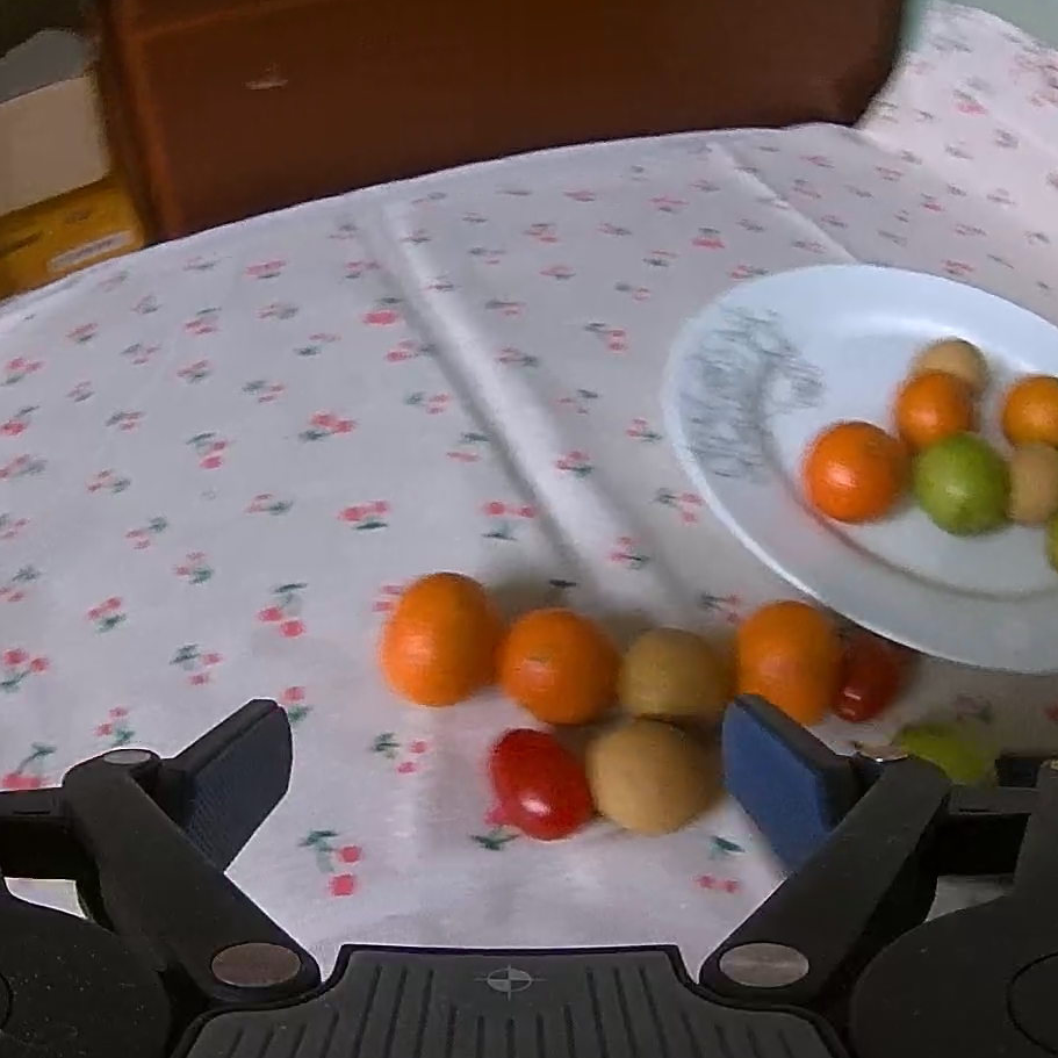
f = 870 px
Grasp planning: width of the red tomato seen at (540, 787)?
That'd be about 21mm.
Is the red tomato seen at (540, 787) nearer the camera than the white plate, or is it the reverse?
The red tomato is the nearer one.
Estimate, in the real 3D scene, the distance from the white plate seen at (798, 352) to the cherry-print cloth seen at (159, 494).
approx 231mm
